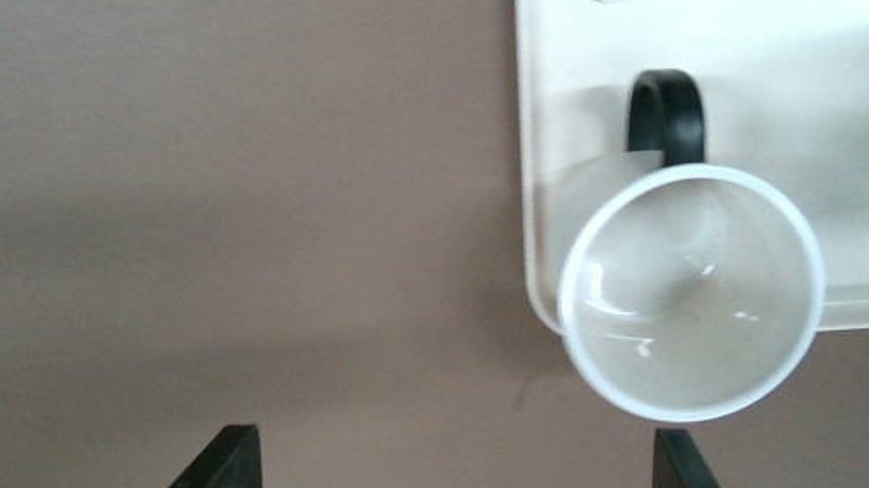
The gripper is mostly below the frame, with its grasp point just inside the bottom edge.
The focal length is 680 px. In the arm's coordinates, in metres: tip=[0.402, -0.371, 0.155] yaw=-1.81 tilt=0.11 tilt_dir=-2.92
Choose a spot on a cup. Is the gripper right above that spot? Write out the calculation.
Cup: at (692, 292)
Spot straight below the gripper: (461, 277)
Error right in the picture ~ 0.112 m
Error up in the picture ~ -0.011 m
Picture right, in the arm's axes = (cos(yaw), sin(yaw)) = (cos(-1.81), sin(-1.81)) = (-0.237, -0.972)
Picture up, in the arm's axes = (-sin(yaw), cos(yaw)) = (0.972, -0.237)
Move = error right * picture right + error up * picture up = 0.112 * (-0.237, -0.972) + (-0.011) * (0.972, -0.237) = (-0.037, -0.106) m
Goal = tip + move = (0.402, -0.371) + (-0.037, -0.106) = (0.365, -0.477) m
Length of the move = sqrt((-0.037)**2 + (-0.106)**2) = 0.112 m
Lined up (within 0.02 m)? 0.112 >= 0.02, so no
